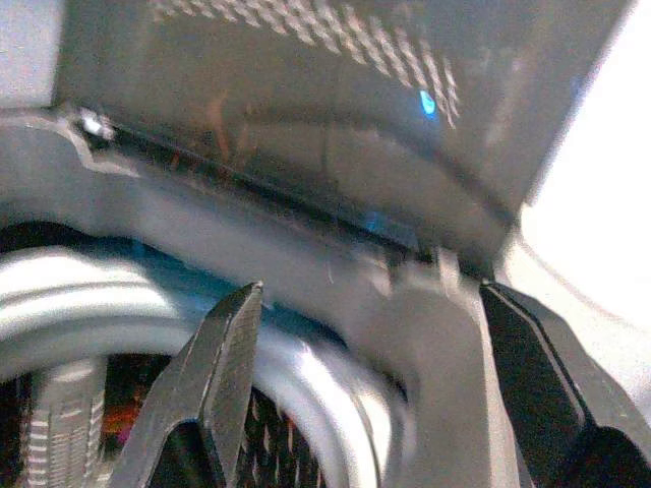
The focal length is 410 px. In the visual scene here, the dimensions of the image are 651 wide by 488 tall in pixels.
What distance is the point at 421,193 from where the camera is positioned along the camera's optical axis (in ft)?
1.095

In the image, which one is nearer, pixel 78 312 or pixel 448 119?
pixel 448 119

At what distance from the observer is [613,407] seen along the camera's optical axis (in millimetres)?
66

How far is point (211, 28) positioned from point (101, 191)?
0.169 metres

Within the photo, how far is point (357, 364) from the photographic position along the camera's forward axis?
360 millimetres

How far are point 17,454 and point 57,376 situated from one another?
0.110 meters

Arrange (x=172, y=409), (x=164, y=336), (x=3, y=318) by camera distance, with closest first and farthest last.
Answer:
(x=172, y=409) → (x=3, y=318) → (x=164, y=336)

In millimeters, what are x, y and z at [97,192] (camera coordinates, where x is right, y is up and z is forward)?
(-201, 39, 361)

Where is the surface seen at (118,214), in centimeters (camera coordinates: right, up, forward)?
(-18.7, 2.1, 37.0)

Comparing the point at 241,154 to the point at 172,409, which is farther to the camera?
the point at 241,154

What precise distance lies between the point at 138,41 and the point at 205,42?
0.202 feet

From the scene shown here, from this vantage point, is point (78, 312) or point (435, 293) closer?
point (435, 293)

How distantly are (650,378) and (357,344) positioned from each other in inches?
14.08

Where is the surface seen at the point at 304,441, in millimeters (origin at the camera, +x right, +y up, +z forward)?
(-21, -207, 415)

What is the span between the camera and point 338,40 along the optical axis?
0.320m

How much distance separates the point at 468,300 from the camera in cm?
29.3

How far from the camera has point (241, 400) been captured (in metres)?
0.087

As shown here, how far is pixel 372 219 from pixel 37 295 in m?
0.310

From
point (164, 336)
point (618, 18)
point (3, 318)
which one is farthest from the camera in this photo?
point (164, 336)

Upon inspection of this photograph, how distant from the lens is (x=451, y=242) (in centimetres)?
33.2

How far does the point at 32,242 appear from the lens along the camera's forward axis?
14.68 inches

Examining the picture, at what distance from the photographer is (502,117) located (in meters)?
0.302

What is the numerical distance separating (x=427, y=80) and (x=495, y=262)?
0.490 feet
